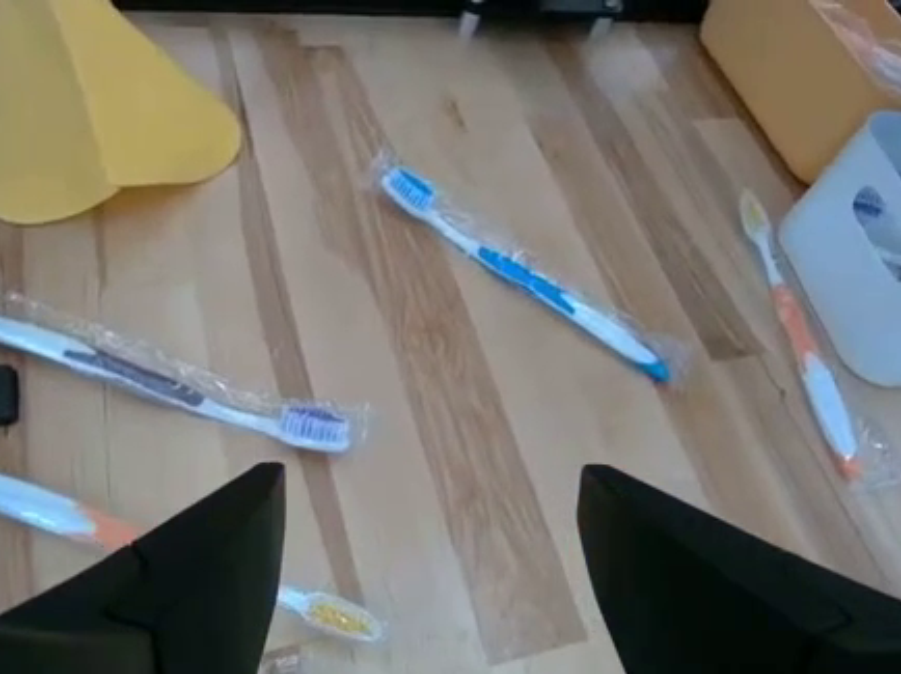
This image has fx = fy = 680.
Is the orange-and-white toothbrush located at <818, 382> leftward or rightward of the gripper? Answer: Measured against the claw, the orange-and-white toothbrush located at <818, 382> lies right.
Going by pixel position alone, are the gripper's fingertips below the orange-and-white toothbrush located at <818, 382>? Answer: Yes.
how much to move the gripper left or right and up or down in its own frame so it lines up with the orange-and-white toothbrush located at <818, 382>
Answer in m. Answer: The alignment correction needed for the orange-and-white toothbrush located at <818, 382> in the end effector's frame is 0.235 meters to the right and 0.076 meters down.
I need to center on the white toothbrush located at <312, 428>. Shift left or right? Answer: Horizontally, the white toothbrush located at <312, 428> is offset from the gripper to the left.
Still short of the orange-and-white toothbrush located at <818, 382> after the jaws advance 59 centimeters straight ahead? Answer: No.
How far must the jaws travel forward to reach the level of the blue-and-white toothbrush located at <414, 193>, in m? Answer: The axial distance from the jaws to the blue-and-white toothbrush located at <414, 193> is 0.278 meters.
